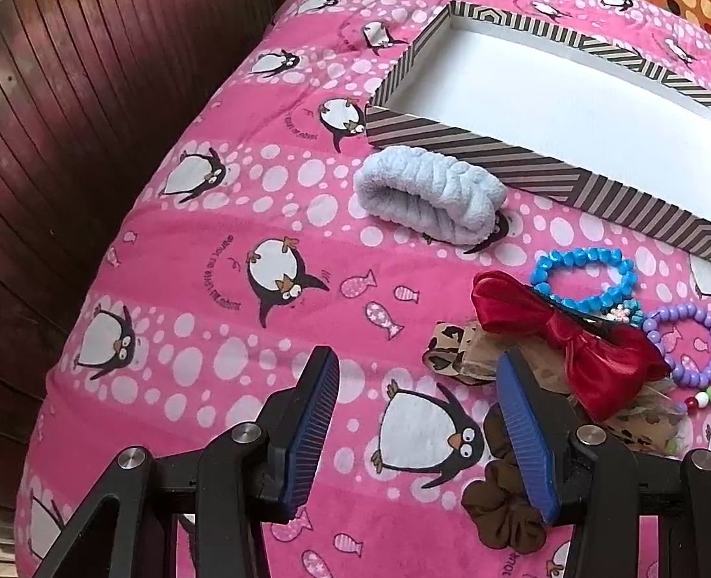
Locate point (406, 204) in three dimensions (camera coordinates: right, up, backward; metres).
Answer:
(0.029, 0.048, -0.224)

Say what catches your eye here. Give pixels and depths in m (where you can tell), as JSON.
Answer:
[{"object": "brown scrunchie", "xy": [501, 496], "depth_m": 0.149}, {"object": "pale blue fluffy band", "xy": [427, 196]}, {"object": "blue bead bracelet", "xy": [584, 277]}, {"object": "purple bead bracelet", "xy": [688, 346]}, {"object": "red bow", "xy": [570, 346], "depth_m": 0.153}, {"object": "wood-panelled wall", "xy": [63, 97]}]

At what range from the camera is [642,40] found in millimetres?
329

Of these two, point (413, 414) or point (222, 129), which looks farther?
point (222, 129)

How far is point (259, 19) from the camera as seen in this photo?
54.4 cm

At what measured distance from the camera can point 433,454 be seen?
176 mm

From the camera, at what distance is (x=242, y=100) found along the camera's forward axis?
0.986 ft

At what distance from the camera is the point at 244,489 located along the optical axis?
6.8 cm

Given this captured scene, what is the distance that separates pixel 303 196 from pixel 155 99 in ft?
0.997

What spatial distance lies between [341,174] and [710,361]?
0.274m

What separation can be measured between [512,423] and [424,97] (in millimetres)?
278

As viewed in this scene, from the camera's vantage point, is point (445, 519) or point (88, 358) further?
point (88, 358)

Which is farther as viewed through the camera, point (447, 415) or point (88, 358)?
point (88, 358)

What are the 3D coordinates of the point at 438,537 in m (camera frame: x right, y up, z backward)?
(0.034, -0.115, -0.156)

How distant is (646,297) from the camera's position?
0.203m

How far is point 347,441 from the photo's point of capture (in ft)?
0.598

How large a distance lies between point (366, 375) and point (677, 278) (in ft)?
0.705

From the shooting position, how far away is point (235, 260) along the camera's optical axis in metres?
0.235
